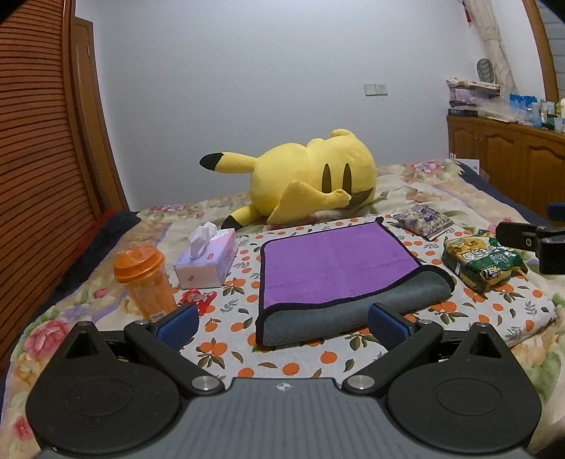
### Can you tell how far the surface at 111,123 is from the camera? A rough figure will do.
In this image, the depth of the surface at 111,123 is roughly 151 cm.

### what is distance of the surface at 318,270 to the camera
A rough figure will do.
Relative to the camera, the surface at 318,270 sits at a depth of 48 cm.

### Measure the surface at 226,95 to the surface at 326,375, straight line. A rough figure will do.
The actual distance between the surface at 226,95 and the surface at 326,375 is close to 174 cm.

### Of the surface at 226,95 and the surface at 326,375, which one is farther from the camera?
Seen from the camera, of the surface at 326,375 and the surface at 226,95 the further one is the surface at 226,95.

